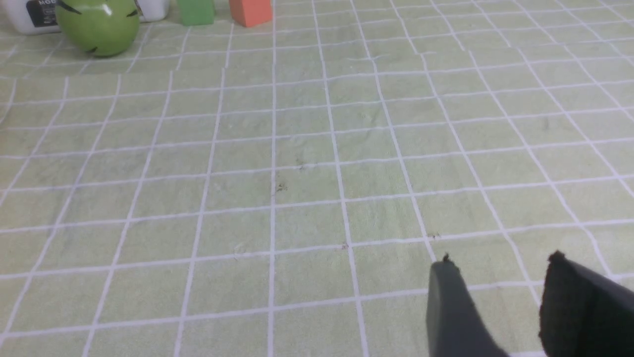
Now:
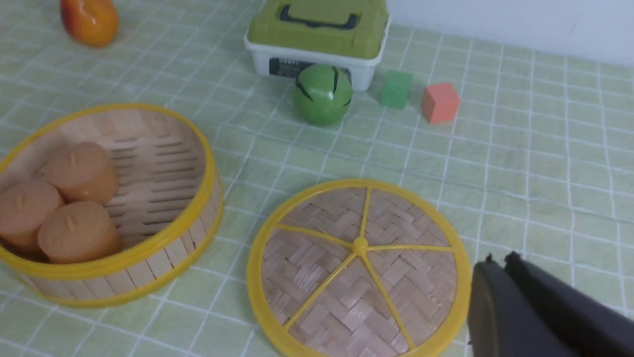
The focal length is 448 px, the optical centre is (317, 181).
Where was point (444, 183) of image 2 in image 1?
[275, 69]
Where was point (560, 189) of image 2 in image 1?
[402, 43]
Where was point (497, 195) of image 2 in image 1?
[337, 63]
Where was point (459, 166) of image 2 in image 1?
[289, 52]
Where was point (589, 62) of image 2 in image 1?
out of view
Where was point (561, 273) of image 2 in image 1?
[429, 105]
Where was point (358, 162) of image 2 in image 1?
[166, 75]
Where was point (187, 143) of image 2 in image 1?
out of view
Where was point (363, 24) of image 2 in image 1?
out of view
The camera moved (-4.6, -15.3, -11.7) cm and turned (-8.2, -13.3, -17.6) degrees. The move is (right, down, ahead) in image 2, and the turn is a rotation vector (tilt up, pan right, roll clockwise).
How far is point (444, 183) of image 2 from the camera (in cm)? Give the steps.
In image 1: (275, 69)
Lens distortion: small
With the camera's turn undone = (275, 69) rotated by (8.2, 13.3, 17.6) degrees = (427, 5)
Parallax in y = 5 − 183 = -178 px
Pixels from centre = 5 − 181 = -176 px
Depth = (focal length × move down − pixels from centre × move ahead) ÷ parallax = (448 × (-15.3) − (-176) × (-11.7)) ÷ (-178) = (-6854.4 − 2059.2) ÷ (-178) = -8913.6 ÷ (-178) = 50.1 cm
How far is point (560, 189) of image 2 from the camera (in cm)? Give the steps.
In image 1: (402, 43)
Lens distortion: small
With the camera's turn undone = (402, 43) rotated by (8.2, 13.3, 17.6) degrees = (579, 9)
Parallax in y = 9 − 189 = -180 px
Pixels from centre = 9 − 181 = -172 px
Depth = (focal length × move down − pixels from centre × move ahead) ÷ parallax = (448 × (-15.3) − (-172) × (-11.7)) ÷ (-180) = (-6854.4 − 2012.4) ÷ (-180) = -8866.8 ÷ (-180) = 49.3 cm
